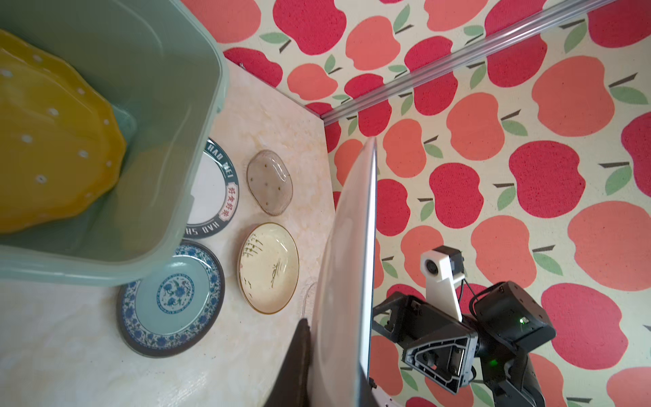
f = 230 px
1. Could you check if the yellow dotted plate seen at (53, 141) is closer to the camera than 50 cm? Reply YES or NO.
YES
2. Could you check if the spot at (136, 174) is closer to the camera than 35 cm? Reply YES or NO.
YES
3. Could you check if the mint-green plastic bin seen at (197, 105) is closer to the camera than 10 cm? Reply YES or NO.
NO
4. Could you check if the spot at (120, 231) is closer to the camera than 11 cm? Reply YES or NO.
NO
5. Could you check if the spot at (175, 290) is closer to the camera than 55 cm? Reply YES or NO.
YES
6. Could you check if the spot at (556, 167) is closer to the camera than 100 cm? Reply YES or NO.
YES
